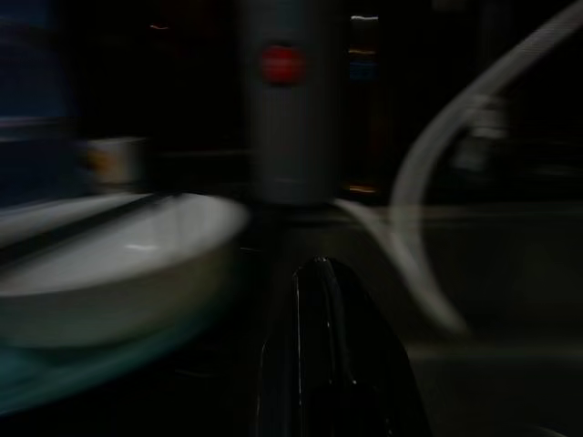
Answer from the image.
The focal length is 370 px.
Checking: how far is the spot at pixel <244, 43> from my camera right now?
~398 mm
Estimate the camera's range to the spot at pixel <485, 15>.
~434 mm
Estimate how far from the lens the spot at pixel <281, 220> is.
~446 mm
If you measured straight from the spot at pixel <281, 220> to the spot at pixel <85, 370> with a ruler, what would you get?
~314 mm
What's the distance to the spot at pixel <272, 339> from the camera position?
~78 mm
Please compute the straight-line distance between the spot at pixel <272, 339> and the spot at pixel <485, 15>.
~501 mm
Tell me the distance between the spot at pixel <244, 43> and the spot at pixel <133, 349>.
~342 mm
